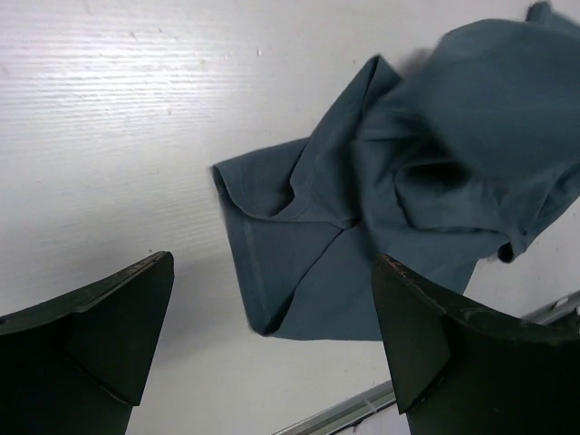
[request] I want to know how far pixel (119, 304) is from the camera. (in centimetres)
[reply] Looks like 10.2 centimetres.
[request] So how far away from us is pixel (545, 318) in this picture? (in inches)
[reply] About 20.7 inches.
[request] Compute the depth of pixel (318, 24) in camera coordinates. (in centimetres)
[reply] The camera is 28.6 centimetres from pixel (318, 24).
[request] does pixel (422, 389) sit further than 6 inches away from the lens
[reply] Nope
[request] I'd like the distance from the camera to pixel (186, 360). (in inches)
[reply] About 11.5 inches.
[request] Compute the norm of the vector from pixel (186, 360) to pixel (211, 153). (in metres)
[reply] It's about 0.170 metres.
